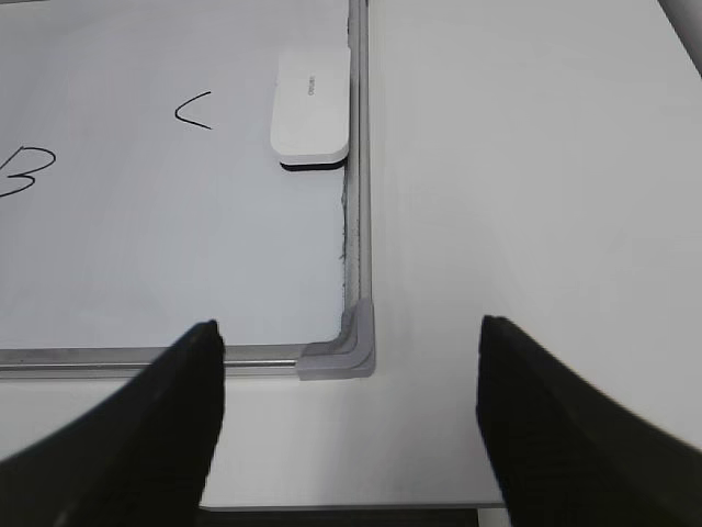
(1) Checking: how far is the surface at (112, 493) from my camera right now, in centimetres? Roughly is fine. Just the number.
Solution: 6
(2) Checking: how far is the eraser at (312, 104) from my camera right now, in centimetres? Roughly is fine. Just the number.
Solution: 42
(3) Checking: how far is the surface at (137, 394) from my camera right now, in centimetres? Roughly is fine. Just the number.
Solution: 9
(4) Checking: how far is the surface at (44, 243) from my camera right now, in centimetres? Roughly is fine. Just the number.
Solution: 37
(5) Checking: how far is the surface at (383, 130) from my camera right now, in centimetres? Roughly is fine. Just the number.
Solution: 42
